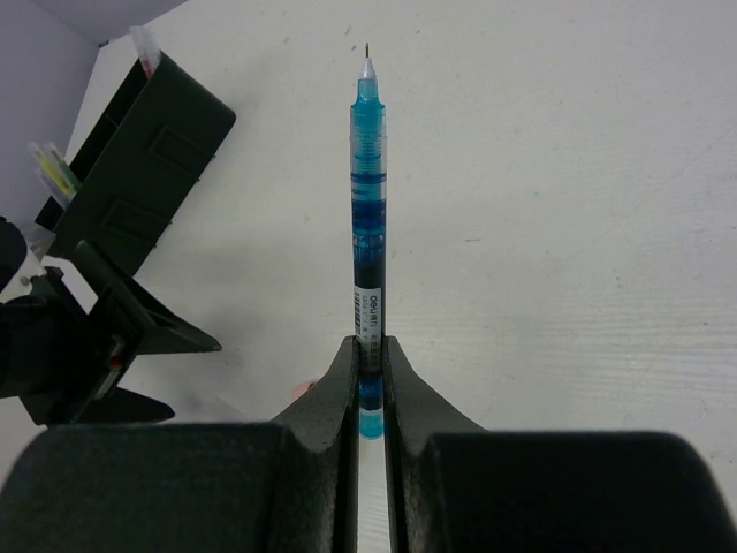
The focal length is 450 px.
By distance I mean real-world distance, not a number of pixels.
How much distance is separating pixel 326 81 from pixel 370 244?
1.239 ft

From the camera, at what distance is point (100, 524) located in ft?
0.097

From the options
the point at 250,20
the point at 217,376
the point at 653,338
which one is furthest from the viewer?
the point at 250,20

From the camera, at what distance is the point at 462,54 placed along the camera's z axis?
0.373 m

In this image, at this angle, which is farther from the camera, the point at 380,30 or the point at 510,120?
the point at 380,30

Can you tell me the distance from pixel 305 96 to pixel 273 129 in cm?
4.8

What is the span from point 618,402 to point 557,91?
21.4cm

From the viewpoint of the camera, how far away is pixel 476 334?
299 millimetres

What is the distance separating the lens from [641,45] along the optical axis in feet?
0.977

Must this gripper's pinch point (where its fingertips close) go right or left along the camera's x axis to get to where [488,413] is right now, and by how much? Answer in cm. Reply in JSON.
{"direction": "right", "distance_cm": 7.1}

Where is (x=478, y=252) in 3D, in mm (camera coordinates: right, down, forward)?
(70, -21, 316)

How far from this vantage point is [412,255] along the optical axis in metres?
0.342

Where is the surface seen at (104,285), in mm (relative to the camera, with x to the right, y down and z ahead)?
(-184, 1, 303)

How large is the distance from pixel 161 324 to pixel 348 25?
13.65 inches

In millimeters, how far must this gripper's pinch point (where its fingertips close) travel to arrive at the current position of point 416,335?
175

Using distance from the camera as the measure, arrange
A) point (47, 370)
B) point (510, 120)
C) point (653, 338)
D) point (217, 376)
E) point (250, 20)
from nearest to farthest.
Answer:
point (653, 338), point (47, 370), point (510, 120), point (217, 376), point (250, 20)

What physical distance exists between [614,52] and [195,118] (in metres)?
0.395

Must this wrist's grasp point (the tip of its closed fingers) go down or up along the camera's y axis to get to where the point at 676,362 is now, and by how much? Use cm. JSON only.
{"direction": "down", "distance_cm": 2.4}

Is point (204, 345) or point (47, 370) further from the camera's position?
point (204, 345)

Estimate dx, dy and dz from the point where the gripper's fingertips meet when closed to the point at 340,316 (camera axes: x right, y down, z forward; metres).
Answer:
(-0.028, 0.008, 0.211)

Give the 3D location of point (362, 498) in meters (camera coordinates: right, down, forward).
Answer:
(-0.011, 0.146, 0.307)

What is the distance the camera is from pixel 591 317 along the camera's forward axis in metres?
0.267

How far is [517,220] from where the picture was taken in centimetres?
30.8

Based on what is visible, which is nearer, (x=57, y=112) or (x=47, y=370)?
(x=47, y=370)

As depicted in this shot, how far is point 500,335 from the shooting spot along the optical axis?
291 millimetres

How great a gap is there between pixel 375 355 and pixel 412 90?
314 mm

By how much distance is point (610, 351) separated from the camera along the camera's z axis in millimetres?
256
